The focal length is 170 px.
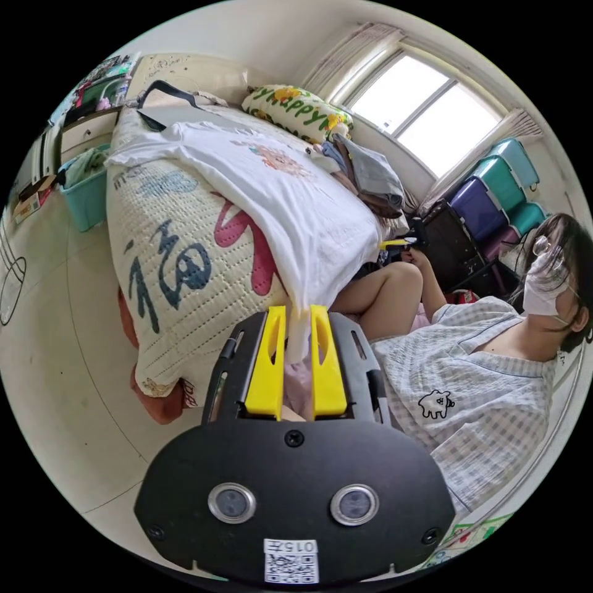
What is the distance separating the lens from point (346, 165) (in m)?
0.566

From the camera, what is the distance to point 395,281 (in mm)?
497

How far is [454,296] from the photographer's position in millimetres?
850

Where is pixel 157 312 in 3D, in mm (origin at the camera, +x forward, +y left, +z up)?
(119, 122, -9)

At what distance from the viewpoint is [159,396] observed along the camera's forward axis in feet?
0.551

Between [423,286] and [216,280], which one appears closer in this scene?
[216,280]

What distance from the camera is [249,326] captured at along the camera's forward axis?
99 mm

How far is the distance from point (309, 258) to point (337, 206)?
0.242 metres

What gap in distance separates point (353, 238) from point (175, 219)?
11.44 inches

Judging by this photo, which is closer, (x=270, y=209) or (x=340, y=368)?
(x=340, y=368)

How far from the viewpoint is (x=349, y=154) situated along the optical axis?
54.2cm

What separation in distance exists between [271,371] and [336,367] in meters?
0.030

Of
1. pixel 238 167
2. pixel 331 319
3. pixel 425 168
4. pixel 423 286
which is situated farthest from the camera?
pixel 425 168

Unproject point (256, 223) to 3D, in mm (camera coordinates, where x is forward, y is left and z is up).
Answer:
(177, 48, 88)

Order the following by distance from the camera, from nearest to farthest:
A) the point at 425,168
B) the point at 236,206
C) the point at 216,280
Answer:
the point at 216,280
the point at 236,206
the point at 425,168

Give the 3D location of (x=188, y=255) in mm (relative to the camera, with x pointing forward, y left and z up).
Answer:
(132, 99, 42)

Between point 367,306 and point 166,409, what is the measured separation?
0.596 metres

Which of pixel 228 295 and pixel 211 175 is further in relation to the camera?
pixel 211 175

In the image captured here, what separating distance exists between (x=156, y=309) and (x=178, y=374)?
72 millimetres

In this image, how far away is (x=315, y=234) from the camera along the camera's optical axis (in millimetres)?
232

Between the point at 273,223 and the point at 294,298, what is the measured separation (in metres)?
0.095

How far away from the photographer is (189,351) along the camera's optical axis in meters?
0.129

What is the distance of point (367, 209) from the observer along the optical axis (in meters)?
0.504
